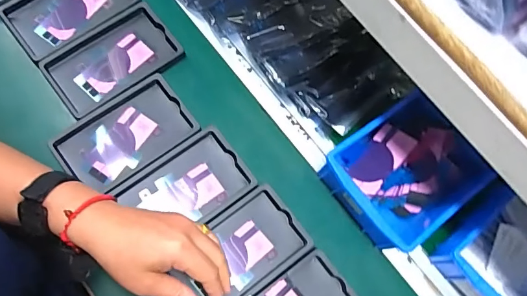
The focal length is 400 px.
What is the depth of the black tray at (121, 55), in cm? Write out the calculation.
Opposite edges: (58, 93), (165, 28)
True size: about 15.9 cm
Size in pixels = sqrt((165 - 58)^2 + (93 - 28)^2) = 125 px
Depth = focal length * true size / size in pixels = 400 * 15.9 / 125 = 50.9 cm
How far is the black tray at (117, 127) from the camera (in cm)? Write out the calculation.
Opposite edges: (68, 172), (176, 97)
True size: about 16.0 cm
Size in pixels = sqrt((176 - 68)^2 + (172 - 97)^2) = 131 px
Depth = focal length * true size / size in pixels = 400 * 16.0 / 131 = 48.9 cm
